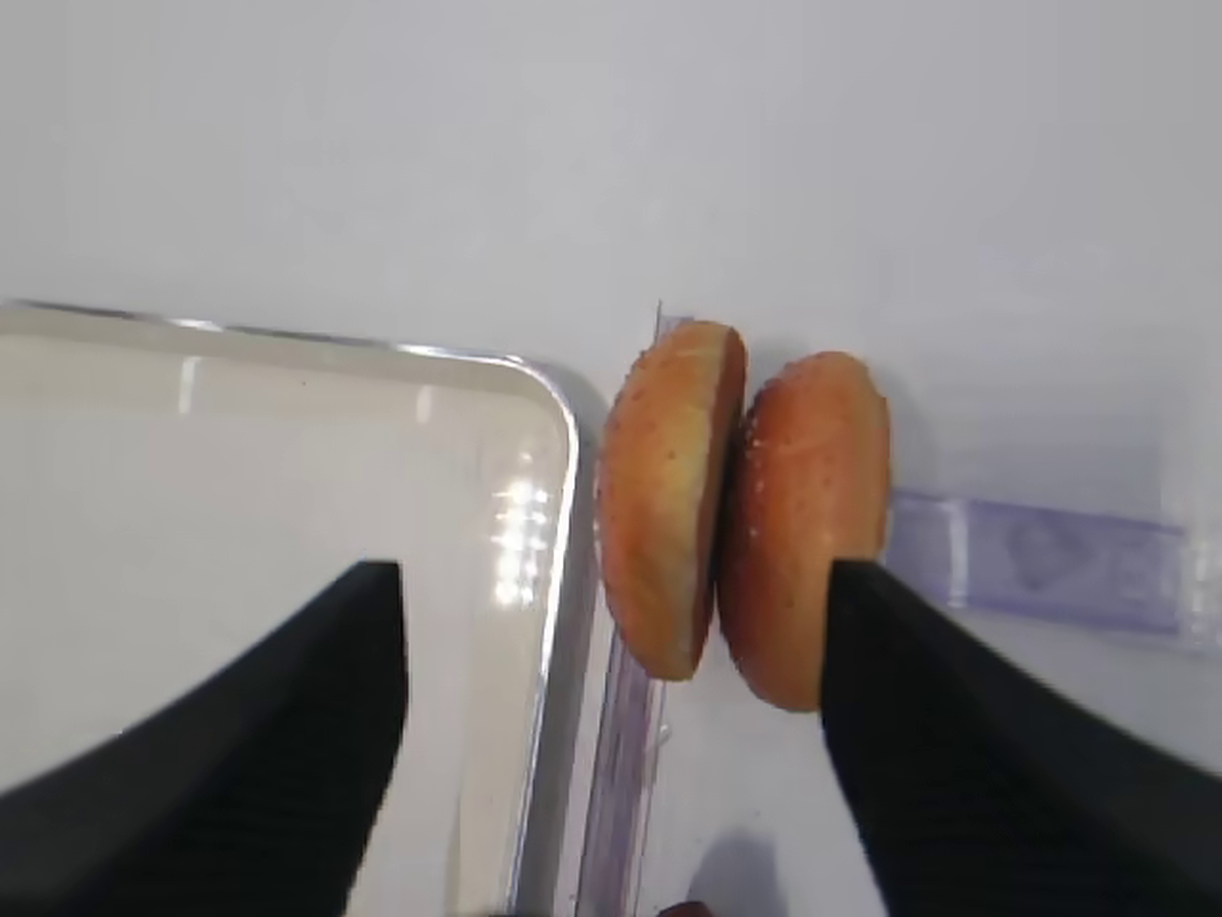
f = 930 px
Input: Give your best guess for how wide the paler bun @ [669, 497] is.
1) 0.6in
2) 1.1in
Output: 2
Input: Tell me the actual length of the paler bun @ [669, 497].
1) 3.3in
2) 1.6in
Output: 1
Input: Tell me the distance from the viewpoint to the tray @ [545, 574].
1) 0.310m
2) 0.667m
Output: 1
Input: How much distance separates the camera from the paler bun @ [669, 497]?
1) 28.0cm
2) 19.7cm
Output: 2
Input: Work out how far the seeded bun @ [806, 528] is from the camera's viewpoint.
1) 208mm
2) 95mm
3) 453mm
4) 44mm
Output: 1
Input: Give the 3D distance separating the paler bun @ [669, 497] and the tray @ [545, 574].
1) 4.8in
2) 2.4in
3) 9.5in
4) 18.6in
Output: 1
